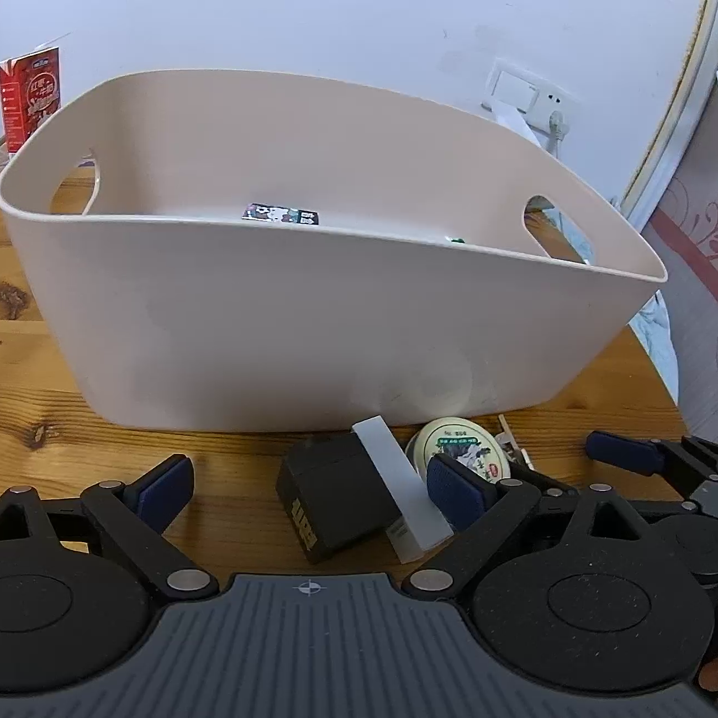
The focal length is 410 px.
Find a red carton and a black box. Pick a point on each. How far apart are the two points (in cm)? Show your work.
Red carton: at (30, 78), depth ≈ 24.6 cm
Black box: at (331, 489), depth ≈ 14.5 cm
Offset across the image ≈ 41.1 cm
Depth offset = 24.6 - 14.5 = 10.1 cm
Distance = √(offset across the image² + depth offset²) = √(41.1² + 10.1²) = 42.3 cm
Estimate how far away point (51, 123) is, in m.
0.13
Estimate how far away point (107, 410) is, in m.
0.16
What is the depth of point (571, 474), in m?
0.20
